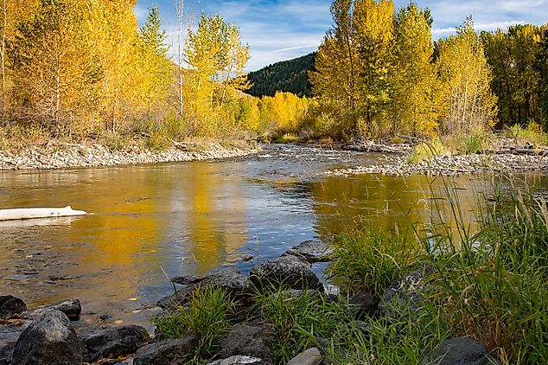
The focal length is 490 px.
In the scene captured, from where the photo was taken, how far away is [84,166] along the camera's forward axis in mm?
23801

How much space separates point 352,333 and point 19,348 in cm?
281

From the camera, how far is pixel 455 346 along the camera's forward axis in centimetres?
292

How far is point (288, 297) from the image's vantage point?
4.61 m

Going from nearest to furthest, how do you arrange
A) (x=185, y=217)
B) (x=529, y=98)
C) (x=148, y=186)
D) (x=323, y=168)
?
(x=185, y=217)
(x=148, y=186)
(x=323, y=168)
(x=529, y=98)

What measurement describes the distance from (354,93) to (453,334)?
37453mm

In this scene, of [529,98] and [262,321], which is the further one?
[529,98]

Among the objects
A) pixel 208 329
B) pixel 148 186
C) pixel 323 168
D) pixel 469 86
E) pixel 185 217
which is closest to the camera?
pixel 208 329

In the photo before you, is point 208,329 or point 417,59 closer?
point 208,329

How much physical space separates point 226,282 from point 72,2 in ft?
88.8

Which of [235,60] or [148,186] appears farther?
[235,60]

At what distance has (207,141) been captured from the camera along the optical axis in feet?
116

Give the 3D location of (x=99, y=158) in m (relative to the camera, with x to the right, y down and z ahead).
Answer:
(-9.14, -1.26, 25.84)

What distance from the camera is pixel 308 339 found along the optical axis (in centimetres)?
380

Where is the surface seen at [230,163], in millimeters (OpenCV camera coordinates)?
(-2364, -1018, 26507)

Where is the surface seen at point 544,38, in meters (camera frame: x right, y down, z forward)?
(23.72, -12.60, 41.59)

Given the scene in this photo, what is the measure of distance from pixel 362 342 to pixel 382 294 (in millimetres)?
2036

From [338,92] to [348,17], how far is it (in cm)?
598

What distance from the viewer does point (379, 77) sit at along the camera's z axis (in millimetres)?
38115

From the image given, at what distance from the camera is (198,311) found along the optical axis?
4.39m

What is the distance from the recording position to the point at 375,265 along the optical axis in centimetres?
525

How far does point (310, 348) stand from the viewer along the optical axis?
3.88 meters

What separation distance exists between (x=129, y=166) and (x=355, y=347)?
22.7 m
